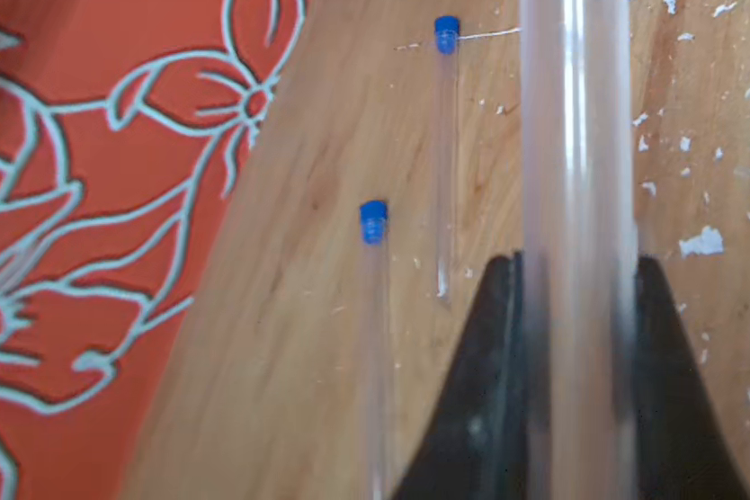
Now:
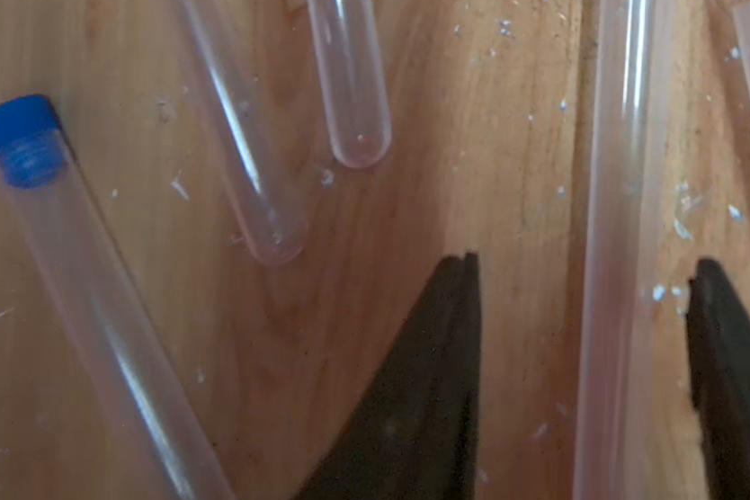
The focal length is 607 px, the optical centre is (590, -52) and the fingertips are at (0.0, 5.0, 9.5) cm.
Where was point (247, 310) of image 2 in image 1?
[422, 333]
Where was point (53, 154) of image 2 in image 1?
[380, 230]
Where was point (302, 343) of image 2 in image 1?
[437, 360]
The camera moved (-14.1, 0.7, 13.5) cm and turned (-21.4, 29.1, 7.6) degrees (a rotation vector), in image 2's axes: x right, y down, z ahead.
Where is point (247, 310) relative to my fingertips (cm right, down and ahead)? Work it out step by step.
Same point in image 1: (422, 333)
Lens distortion: small, but non-square pixels can throw off triangulation
Estimated depth ≈ 15.7 cm
Right of the camera ≈ -8.9 cm
Down from the camera ≈ 8.8 cm
Offset = (right, down, depth) - fingertips = (-8.9, 8.8, 15.7) - (0.0, 5.0, 9.5) = (-8.9, 3.8, 6.2) cm
Between the fingers? no
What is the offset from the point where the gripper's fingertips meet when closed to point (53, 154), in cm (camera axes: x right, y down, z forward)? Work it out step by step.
Same point in image 1: (380, 230)
Lens distortion: small, but non-square pixels can throw off triangulation
Estimated depth ≈ 16.7 cm
Right of the camera ≈ -14.9 cm
Down from the camera ≈ 5.3 cm
Offset = (right, down, depth) - fingertips = (-14.9, 5.3, 16.7) - (0.0, 5.0, 9.5) = (-14.9, 0.3, 7.2) cm
Between the fingers? no
